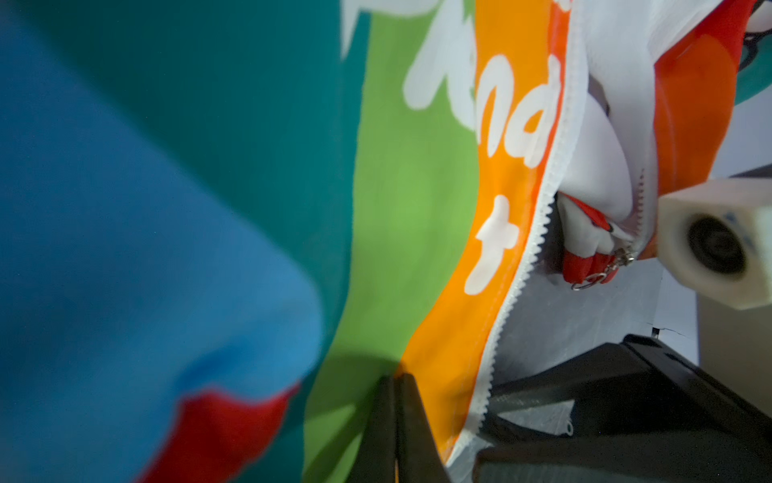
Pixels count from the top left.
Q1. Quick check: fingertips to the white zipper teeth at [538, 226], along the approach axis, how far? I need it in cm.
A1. 2.6 cm

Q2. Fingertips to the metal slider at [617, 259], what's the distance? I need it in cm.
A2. 16.3 cm

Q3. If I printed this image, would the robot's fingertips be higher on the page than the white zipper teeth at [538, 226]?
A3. no

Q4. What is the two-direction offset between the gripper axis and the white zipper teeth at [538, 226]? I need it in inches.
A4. right 2.1 in / up 1.9 in

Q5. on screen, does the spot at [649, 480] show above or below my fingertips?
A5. below

